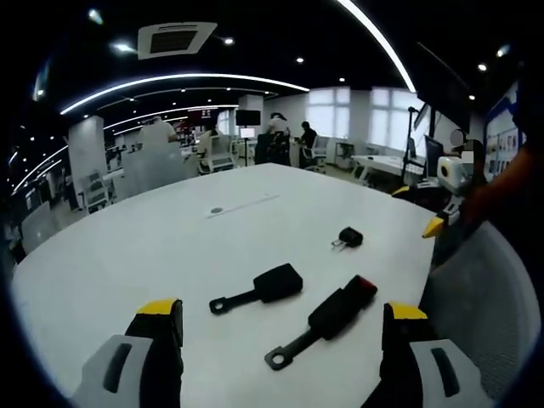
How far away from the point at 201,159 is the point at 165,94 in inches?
144.55

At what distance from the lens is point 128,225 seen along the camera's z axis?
48.7cm

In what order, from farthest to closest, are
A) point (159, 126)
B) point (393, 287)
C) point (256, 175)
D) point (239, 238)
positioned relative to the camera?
point (159, 126) → point (256, 175) → point (239, 238) → point (393, 287)

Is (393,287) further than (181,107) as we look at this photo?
No

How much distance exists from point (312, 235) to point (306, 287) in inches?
6.91

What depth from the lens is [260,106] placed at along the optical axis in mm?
5318

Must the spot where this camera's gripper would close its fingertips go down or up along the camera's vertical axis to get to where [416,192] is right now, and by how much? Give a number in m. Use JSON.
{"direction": "up", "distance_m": 0.110}

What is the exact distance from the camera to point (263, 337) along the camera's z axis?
0.211 meters

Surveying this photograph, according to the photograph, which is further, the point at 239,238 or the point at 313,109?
the point at 313,109

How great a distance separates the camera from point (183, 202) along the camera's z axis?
663 mm

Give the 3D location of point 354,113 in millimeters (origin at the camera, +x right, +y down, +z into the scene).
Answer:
(1758, -2491, 3535)

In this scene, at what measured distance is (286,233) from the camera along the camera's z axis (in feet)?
1.515

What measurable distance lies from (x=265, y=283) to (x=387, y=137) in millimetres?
4115

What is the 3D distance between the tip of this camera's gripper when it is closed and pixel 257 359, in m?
0.147

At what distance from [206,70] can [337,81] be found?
3.297 metres

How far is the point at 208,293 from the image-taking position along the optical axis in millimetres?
280

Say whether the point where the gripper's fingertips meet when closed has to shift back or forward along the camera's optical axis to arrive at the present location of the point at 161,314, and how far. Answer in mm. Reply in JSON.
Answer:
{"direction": "back", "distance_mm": 47}

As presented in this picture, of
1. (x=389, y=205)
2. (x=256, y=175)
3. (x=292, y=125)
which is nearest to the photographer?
(x=389, y=205)

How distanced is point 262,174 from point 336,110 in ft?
13.246

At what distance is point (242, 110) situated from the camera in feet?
10.838

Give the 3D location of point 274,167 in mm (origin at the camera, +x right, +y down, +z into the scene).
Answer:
(-45, -351, 1220)

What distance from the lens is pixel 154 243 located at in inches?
15.93

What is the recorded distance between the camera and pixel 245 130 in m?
3.594

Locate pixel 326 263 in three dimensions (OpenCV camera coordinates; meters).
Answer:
(0.096, 0.095, 0.356)

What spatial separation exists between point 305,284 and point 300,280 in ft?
0.092

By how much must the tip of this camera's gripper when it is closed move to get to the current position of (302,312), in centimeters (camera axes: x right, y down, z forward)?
(3.0, 9.0, 13.7)

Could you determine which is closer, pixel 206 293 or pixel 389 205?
pixel 206 293
